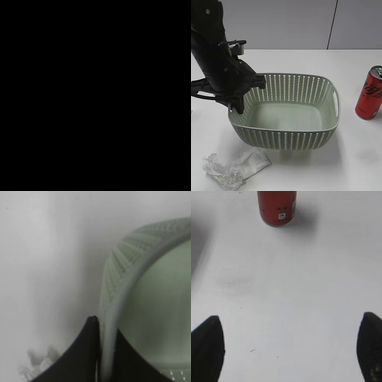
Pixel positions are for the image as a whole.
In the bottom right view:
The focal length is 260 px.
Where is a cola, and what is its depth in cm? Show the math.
Pixel: (276, 191)
Opposite edges: (258, 194), (296, 194)
Apparent size = 296 − 258 = 38 px
Real size ≈ 5.1 cm
Depth = focal length × real size / apparent size = 260 × 5.1 / 38 = 34.9 cm
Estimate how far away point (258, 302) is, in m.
0.347
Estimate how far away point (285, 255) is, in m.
0.377
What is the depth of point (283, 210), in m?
0.363
